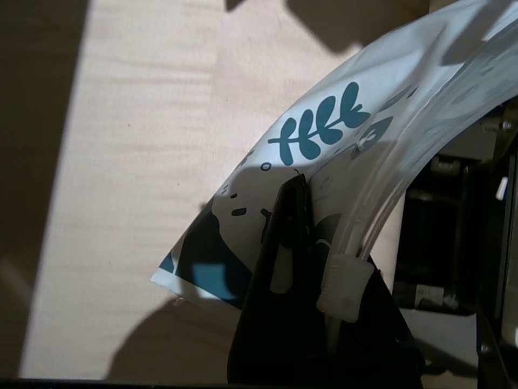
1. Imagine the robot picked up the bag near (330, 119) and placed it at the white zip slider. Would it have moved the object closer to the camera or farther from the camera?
Closer
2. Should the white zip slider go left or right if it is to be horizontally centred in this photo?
Left
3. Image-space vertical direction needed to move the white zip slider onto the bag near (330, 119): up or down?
Up
